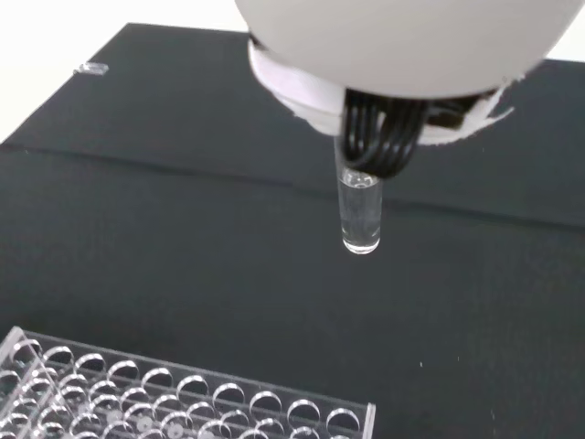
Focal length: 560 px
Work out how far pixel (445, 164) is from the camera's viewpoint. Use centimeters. Looks like 62.7cm.
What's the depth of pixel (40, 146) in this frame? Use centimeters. The depth is 65.9cm.
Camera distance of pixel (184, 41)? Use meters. Somewhere near 0.860m.
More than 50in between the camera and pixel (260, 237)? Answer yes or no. no
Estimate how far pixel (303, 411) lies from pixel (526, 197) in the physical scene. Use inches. About 13.2in, straight-line.
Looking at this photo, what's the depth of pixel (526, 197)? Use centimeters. It's about 58.6cm away.
